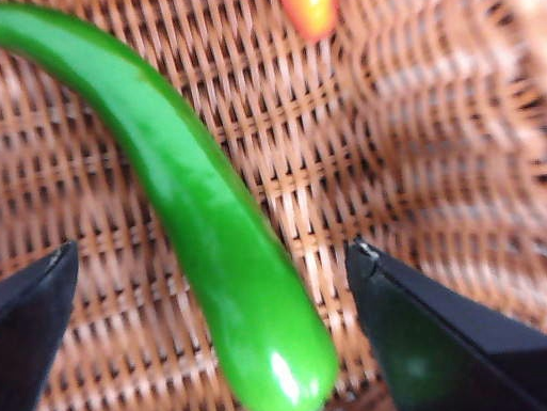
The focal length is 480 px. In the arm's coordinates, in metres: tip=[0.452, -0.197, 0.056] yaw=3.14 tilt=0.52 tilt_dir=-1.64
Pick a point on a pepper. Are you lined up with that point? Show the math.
Pepper: pixel (174, 174)
Spot straight below the gripper: (214, 256)
Gap right in the picture ≈ -0.011 m
Gap up in the picture ≈ 0.022 m
Picture right, in the arm's axes = (cos(yaw), sin(yaw)) = (cos(3.14), sin(3.14)) = (-1.000, 0.002)
Picture up, in the arm's axes = (-sin(yaw), cos(yaw)) = (-0.002, -1.000)
Move = gap right · picture right + gap up · picture up = -0.011 · (-1.000, 0.002) + 0.022 · (-0.002, -1.000) = (0.011, -0.022) m
Target = tip + move = (0.452, -0.197) + (0.011, -0.022) = (0.463, -0.219) m
Distance to move = √(0.011² + (-0.022)²) = 0.025 m
Lined up (within 0.02 m)? 0.025 ≥ 0.02, so no
